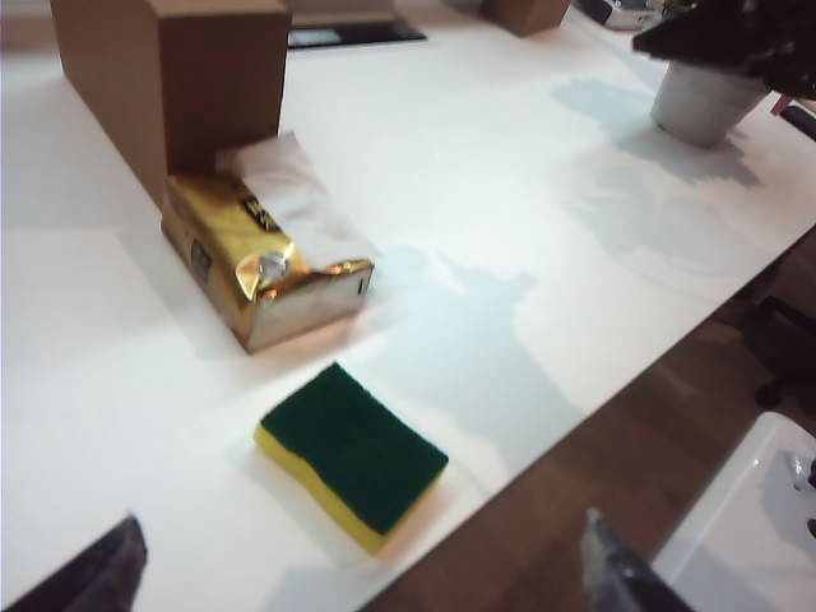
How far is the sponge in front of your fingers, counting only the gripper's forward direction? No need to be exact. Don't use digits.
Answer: Twenty centimetres.
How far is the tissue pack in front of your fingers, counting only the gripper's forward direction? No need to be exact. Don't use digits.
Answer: Twenty-nine centimetres.
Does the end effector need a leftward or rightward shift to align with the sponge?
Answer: Left.
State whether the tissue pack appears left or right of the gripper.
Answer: Left.
